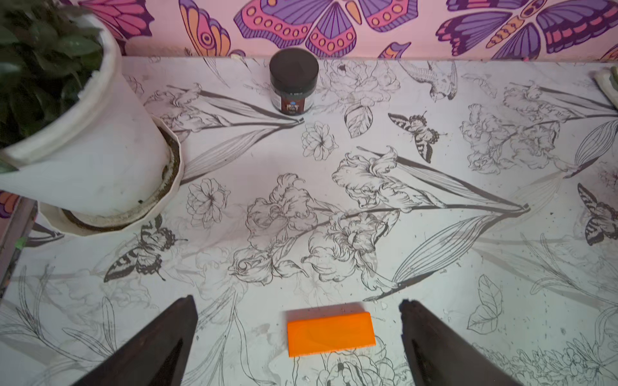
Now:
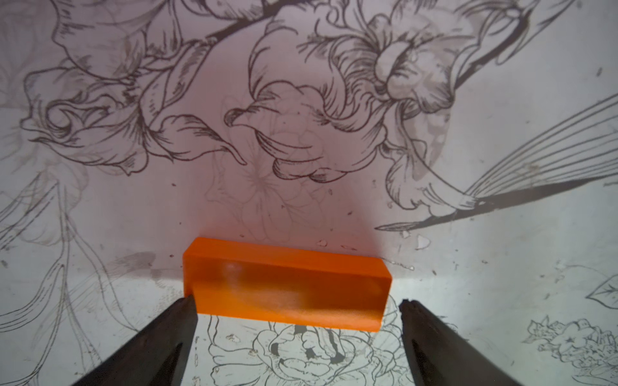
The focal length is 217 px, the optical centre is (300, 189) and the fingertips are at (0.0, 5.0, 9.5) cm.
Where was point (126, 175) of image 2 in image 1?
[263, 285]
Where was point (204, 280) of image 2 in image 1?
[294, 332]
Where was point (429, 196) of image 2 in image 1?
[379, 283]
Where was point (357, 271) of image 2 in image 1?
[359, 318]
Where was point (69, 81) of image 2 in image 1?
[249, 252]
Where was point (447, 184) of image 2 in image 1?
[384, 278]
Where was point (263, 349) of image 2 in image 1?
[322, 385]
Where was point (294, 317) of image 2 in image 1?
[337, 345]
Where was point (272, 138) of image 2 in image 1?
[317, 266]
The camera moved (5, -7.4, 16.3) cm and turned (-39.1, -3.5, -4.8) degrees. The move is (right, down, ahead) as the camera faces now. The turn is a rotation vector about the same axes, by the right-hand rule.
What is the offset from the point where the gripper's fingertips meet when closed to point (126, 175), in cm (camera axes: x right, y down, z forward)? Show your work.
In image 1: (263, 285)
Lens distortion: small
Without the rotation = (263, 285) rotated by (39.1, 3.5, 4.8) degrees = (277, 127)
Disparity in x = 277 - 126 = 151 px
Pixels from centre = 277 - 300 = -23 px
Depth = (focal length × move right - pixels from centre × move ahead) / disparity = (217 × 5 - (-23) × 16.3) / 151 = (1085 - (-374.9)) / 151 = 1459.9 / 151 = 9.7 cm
Right of the camera = (x - centre x) × depth / focal length = (126 - 300) × 9.7 / 217 = -7.8 cm
Down from the camera = (y - centre y) × depth / focal length = (175 - 189) × 9.7 / 217 = -0.6 cm
Offset = (right, down, depth) - fingertips = (-7.8, -0.6, 9.7) - (0.0, 5.0, 9.5) = (-7.8, -5.6, 0.2) cm
Between the fingers? no
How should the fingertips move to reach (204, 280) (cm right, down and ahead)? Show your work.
In image 1: (294, 332)
Lens distortion: small, but non-square pixels can throw off triangulation
Estimated depth ≈ 9.4 cm
Right of the camera ≈ -4.2 cm
Down from the camera ≈ 3.7 cm
Offset = (right, down, depth) - fingertips = (-4.2, 3.7, 9.4) - (0.0, 5.0, 9.5) = (-4.2, -1.3, -0.1) cm
Between the fingers? maybe
